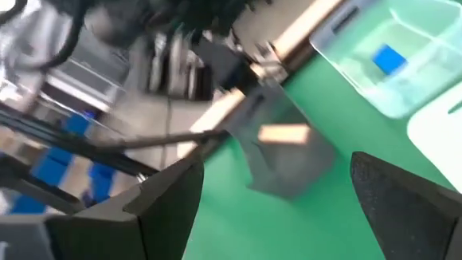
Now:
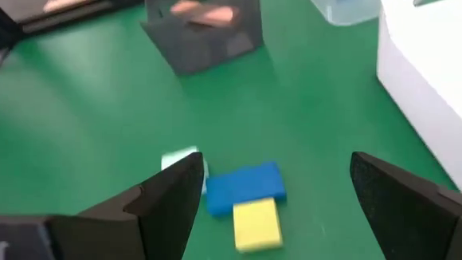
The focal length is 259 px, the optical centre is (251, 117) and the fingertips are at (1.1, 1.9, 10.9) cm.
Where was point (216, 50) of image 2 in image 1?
[301, 168]
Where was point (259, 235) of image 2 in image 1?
out of view
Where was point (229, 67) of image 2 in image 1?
[316, 185]
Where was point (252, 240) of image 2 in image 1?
out of view
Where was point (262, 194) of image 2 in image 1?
out of view
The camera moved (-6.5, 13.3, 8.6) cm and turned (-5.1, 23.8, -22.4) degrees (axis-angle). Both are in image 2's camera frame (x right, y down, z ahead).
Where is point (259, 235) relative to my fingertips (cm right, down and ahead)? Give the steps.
Match in image 1: out of view, so can't triangulate
Depth ≈ 17.9 cm
Right of the camera = (x − centre x) × depth / focal length = (259 − 251) × 17.9 / 259 = 0.6 cm
Down from the camera = (y − centre y) × depth / focal length = (235 − 117) × 17.9 / 259 = 8.2 cm
Offset = (right, down, depth) − fingertips = (0.6, 8.2, 17.9) − (1.1, 1.9, 10.9) = (-0.5, 6.3, 7.0) cm
Between the fingers? no
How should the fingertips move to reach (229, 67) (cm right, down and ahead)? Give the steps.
Match in image 1: (316, 185)
Lens distortion: small
Corrected for the turn = (316, 185) rotated by (5.1, -23.8, 22.4) degrees = (183, 160)
Shift in y = 160 − 67 = 93 px
Pixels from centre = 160 − 117 = 43 px
Depth = (focal length × move down − pixels from centre × move ahead) / shift = (259 × 13.3 − 43 × 8.6) / 93 = (3444.7 − 369.8) / 93 = 3074.9 / 93 = 33.1 cm
Right of the camera = (x − centre x) × depth / focal length = (229 − 251) × 33.1 / 259 = -2.8 cm
Down from the camera = (y − centre y) × depth / focal length = (67 − 117) × 33.1 / 259 = -6.4 cm
Offset = (right, down, depth) − fingertips = (-2.8, -6.4, 33.1) − (1.1, 1.9, 10.9) = (-3.9, -8.3, 22.2) cm
Between the fingers? no
